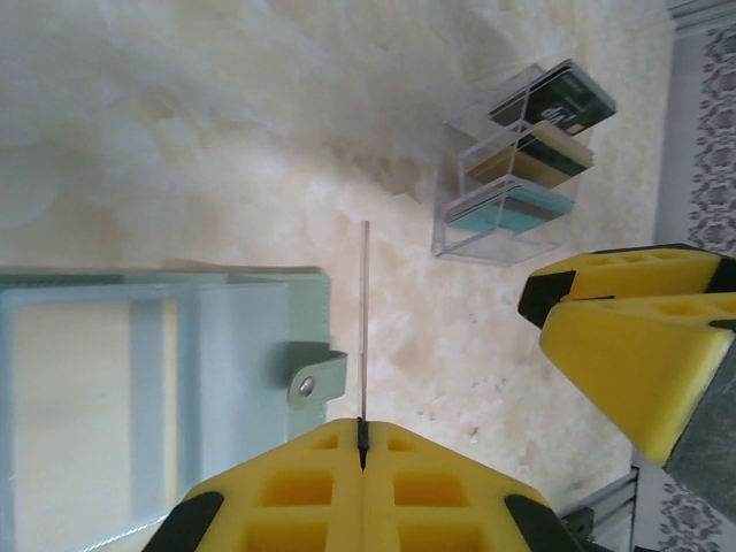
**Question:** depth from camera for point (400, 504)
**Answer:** 6.8 cm

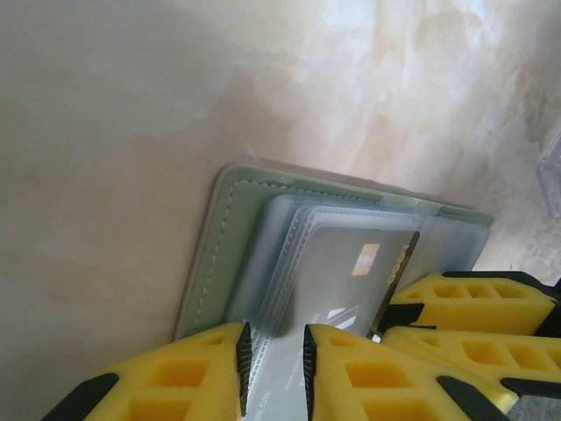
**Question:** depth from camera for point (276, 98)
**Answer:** 7.6 cm

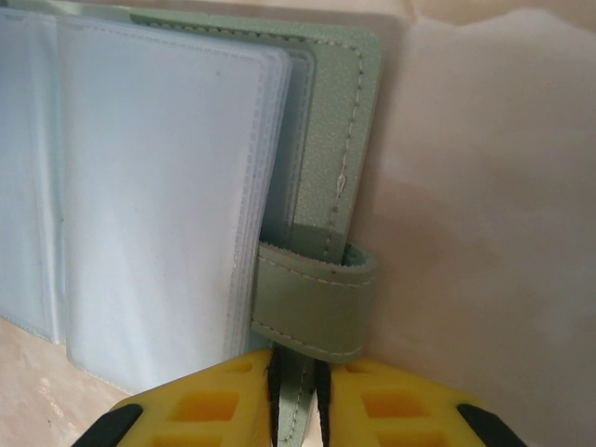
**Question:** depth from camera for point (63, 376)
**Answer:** 13.5 cm

